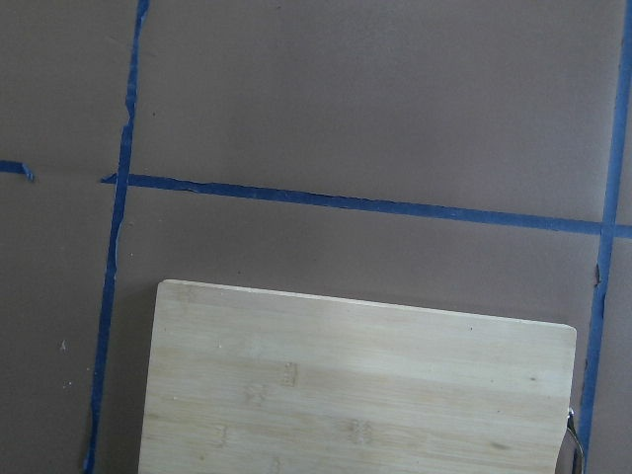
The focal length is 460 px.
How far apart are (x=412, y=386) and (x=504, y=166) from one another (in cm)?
19.3

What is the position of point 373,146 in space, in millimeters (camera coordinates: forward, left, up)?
(380, -47, 74)

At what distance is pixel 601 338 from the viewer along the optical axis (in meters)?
0.368

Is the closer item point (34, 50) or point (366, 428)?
point (366, 428)

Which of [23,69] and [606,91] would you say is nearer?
[606,91]

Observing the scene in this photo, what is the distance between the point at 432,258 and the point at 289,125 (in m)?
0.162

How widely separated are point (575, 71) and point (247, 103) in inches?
10.66

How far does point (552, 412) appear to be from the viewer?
1.168ft

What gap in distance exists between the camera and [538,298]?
37.1 cm

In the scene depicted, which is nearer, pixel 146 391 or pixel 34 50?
pixel 146 391

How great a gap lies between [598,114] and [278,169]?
10.43 inches

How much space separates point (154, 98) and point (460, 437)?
0.376 meters

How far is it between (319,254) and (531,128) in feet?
0.662

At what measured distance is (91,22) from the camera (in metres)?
0.395

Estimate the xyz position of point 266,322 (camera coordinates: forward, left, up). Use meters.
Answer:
(0.368, 0.041, -0.070)

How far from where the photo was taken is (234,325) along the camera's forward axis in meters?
0.369

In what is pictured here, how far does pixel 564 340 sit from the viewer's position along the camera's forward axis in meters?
0.357

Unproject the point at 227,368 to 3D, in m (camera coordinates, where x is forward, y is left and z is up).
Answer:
(0.368, 0.072, -0.107)

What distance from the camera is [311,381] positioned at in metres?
0.365

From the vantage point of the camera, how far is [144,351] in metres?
0.388

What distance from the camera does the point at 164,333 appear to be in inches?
14.62
